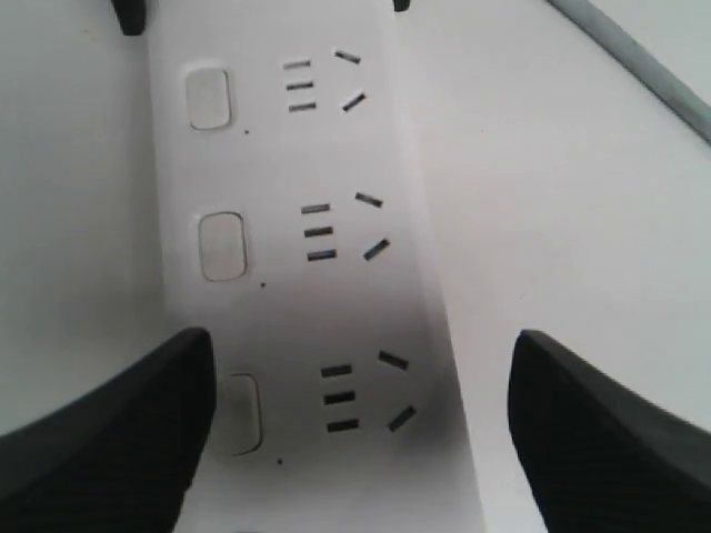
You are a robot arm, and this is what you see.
I need to center on the power strip. Shift left or right?
=> left
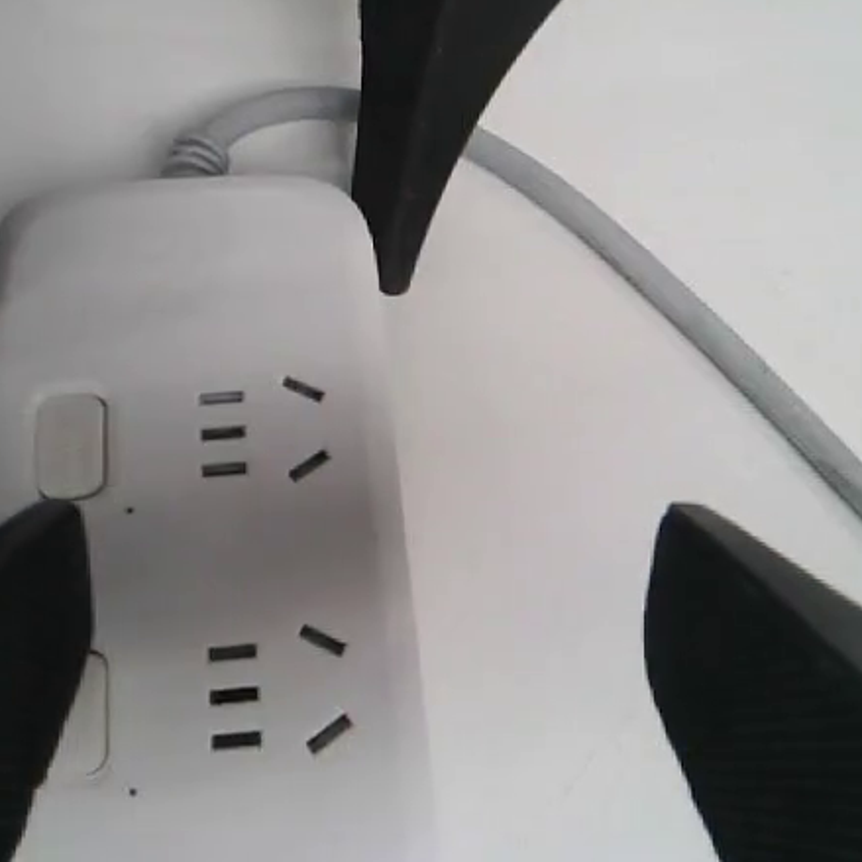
I need to center on the power strip. Shift left or right?
=> left
